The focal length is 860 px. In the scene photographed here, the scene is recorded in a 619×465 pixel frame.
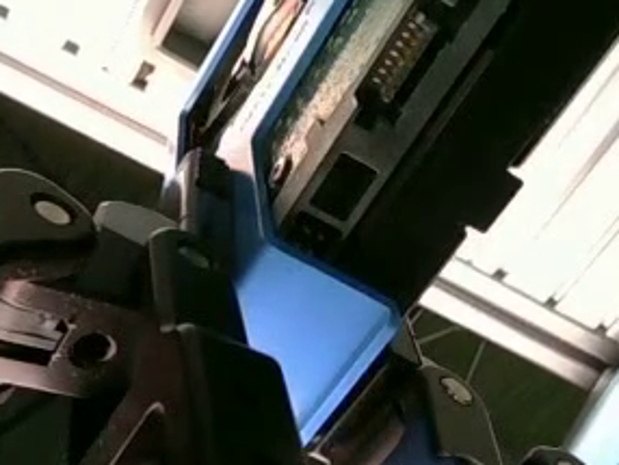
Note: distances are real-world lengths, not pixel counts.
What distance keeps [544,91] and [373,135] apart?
0.078ft

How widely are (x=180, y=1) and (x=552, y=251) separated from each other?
0.859 feet

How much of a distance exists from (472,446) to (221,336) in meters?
0.039

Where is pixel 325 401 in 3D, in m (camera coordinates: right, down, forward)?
(0.002, 0.027, 0.134)

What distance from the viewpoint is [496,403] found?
63.16 inches

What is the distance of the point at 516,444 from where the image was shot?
1651mm

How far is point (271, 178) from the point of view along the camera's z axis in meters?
0.147

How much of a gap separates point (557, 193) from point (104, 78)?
25.9cm

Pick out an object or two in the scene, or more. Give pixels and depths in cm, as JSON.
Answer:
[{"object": "disk", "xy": [386, 29], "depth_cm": 13.2}]

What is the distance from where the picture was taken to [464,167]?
0.413 feet

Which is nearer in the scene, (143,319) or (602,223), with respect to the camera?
(143,319)

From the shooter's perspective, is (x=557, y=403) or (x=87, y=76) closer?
(x=87, y=76)

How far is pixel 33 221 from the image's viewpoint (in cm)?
10.3

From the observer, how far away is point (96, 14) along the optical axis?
1.434 ft

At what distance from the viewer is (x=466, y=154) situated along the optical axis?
0.125 metres

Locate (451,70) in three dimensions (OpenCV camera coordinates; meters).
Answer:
(0.019, -0.022, 0.123)

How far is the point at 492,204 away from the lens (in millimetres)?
128

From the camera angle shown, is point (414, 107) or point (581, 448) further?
point (581, 448)
